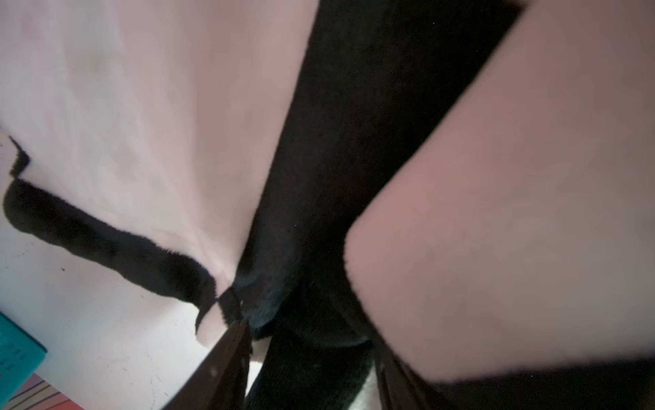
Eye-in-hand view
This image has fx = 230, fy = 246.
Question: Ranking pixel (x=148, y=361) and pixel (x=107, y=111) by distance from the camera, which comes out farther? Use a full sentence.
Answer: As for pixel (x=148, y=361) and pixel (x=107, y=111), the farther away is pixel (x=148, y=361).

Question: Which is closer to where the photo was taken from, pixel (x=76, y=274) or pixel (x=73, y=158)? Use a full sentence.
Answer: Of pixel (x=76, y=274) and pixel (x=73, y=158), the shallower in depth is pixel (x=73, y=158).

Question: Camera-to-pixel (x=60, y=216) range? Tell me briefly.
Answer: The camera is separated from pixel (x=60, y=216) by 15.9 centimetres.

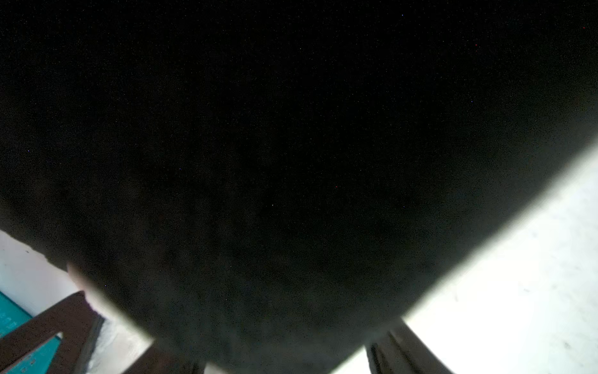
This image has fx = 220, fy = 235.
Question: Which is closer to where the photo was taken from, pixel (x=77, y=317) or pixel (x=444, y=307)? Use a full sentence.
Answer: Of pixel (x=77, y=317) and pixel (x=444, y=307), the shallower in depth is pixel (x=444, y=307).

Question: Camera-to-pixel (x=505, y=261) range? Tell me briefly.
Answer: The camera is separated from pixel (x=505, y=261) by 7.5 centimetres.

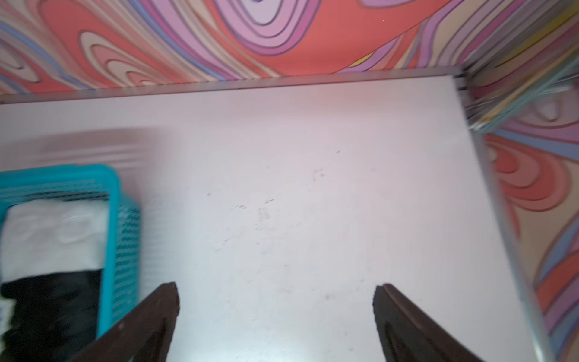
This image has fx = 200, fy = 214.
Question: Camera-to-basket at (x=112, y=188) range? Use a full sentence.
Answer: The camera is separated from the basket at (x=112, y=188) by 27.7 centimetres.

